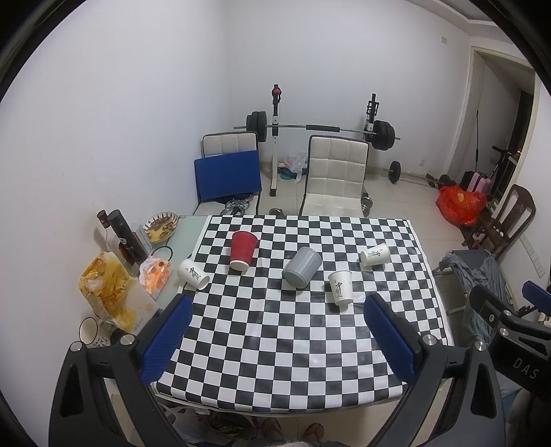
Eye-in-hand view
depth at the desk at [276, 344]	20 in
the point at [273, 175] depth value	92 in
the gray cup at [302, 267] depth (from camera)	23 in
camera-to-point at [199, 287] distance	24 in
